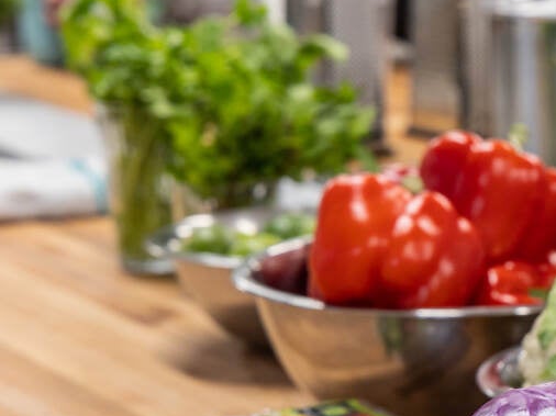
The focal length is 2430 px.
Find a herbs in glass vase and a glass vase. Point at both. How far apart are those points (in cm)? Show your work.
Herbs in glass vase: at (203, 107), depth ≈ 204.0 cm
Glass vase: at (137, 186), depth ≈ 211.3 cm
Difference in the image plane ≈ 9.4 cm
Depth difference = 211.3 − 204.0 = 7.3 cm
Total distance = √(difference in the image plane² + depth difference²) = √(9.4² + 7.3²) = 11.9 cm
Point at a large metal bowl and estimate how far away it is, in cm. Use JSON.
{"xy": [407, 339], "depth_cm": 157.4}
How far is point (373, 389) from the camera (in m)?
1.597
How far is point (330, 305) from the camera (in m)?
1.615
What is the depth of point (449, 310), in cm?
158.2
